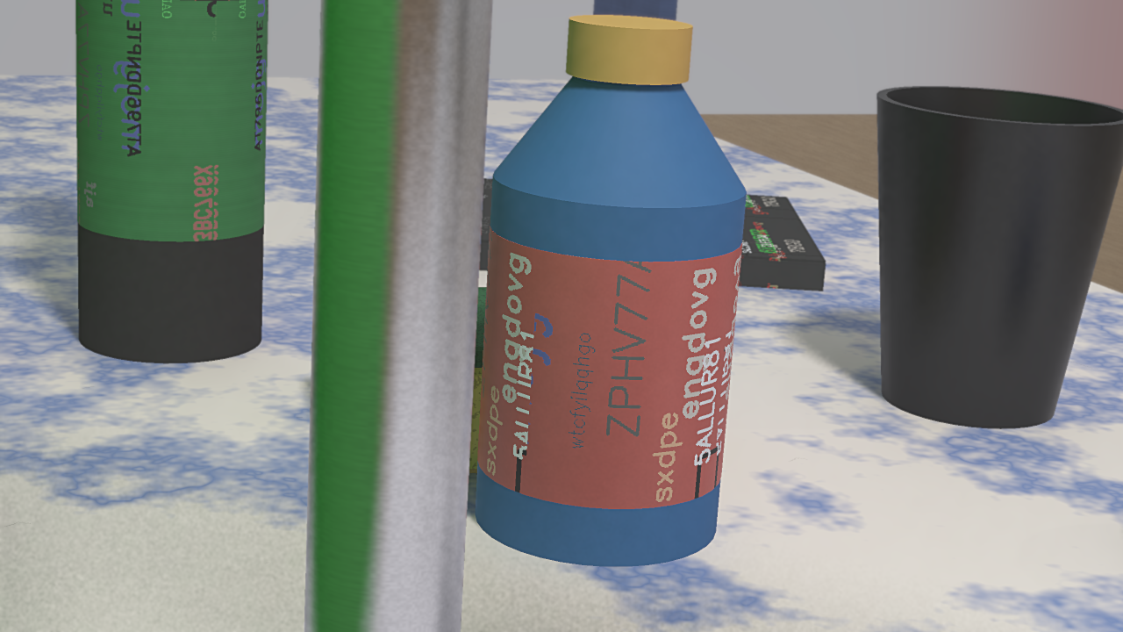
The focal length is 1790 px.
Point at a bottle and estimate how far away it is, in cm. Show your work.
Location: (611, 311)
Endpoints: (592, 565), (631, 15)
Size in the image = sqrt((631 - 592)^2 + (565 - 15)^2) = 551 px
Real size ≈ 13.3 cm
Depth = focal length * real size / size in the image = 1790 * 13.3 / 551 = 43.2 cm
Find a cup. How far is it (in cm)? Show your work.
Location: (988, 246)
Endpoints: (879, 257), (1097, 257)
Size in the image = 1097 - 879 = 218 px
Real size ≈ 6.6 cm
Depth = focal length * real size / size in the image = 1790 * 6.6 / 218 = 54.2 cm
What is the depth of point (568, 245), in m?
0.416
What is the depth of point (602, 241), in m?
0.414
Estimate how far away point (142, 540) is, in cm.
43.2
